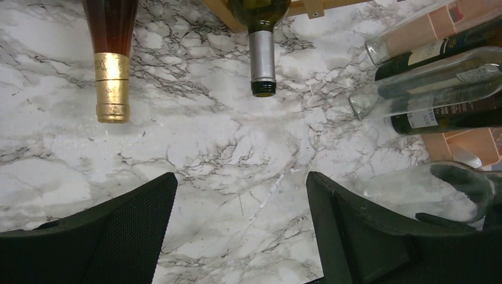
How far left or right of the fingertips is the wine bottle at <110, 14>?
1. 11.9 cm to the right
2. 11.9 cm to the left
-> 2. 11.9 cm to the left
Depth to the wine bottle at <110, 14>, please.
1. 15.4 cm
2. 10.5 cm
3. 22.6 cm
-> 3. 22.6 cm
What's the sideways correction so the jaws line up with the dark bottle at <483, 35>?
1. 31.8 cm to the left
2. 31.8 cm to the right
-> 2. 31.8 cm to the right
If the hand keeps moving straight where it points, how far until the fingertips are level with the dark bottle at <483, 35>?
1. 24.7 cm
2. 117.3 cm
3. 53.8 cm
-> 1. 24.7 cm
